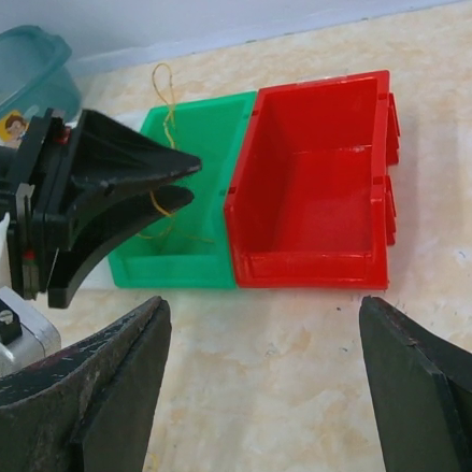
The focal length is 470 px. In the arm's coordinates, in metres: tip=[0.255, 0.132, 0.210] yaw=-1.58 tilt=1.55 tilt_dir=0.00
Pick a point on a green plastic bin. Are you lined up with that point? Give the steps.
Green plastic bin: pixel (179, 258)
Going straight down, the gripper lands at: (374, 457)
Error right in the image: about -0.134 m
Error up in the image: about 0.155 m
Image right, in the arm's axes = (cos(yaw), sin(yaw)) = (cos(-1.58), sin(-1.58)) = (-0.009, -1.000)
Image up, in the arm's axes = (-sin(yaw), cos(yaw)) = (1.000, -0.009)
Move = error right * image right + error up * image up = -0.134 * (-0.009, -1.000) + 0.155 * (1.000, -0.009) = (0.156, 0.133) m
Target = tip + move = (0.255, 0.132) + (0.156, 0.133) = (0.411, 0.265) m
Length of the move = sqrt(0.156^2 + 0.133^2) = 0.205 m
Lined up (within 0.02 m)? 0.205 >= 0.02, so no
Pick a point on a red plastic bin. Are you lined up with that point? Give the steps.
Red plastic bin: pixel (308, 203)
Going straight down, the gripper lands at: (374, 457)
Error right in the image: about -0.031 m
Error up in the image: about 0.222 m
Image right, in the arm's axes = (cos(yaw), sin(yaw)) = (cos(-1.58), sin(-1.58)) = (-0.009, -1.000)
Image up, in the arm's axes = (-sin(yaw), cos(yaw)) = (1.000, -0.009)
Move = error right * image right + error up * image up = -0.031 * (-0.009, -1.000) + 0.222 * (1.000, -0.009) = (0.222, 0.029) m
Target = tip + move = (0.255, 0.132) + (0.222, 0.029) = (0.477, 0.161) m
Length of the move = sqrt(0.222^2 + 0.029^2) = 0.224 m
Lined up (within 0.02 m)? 0.224 >= 0.02, so no
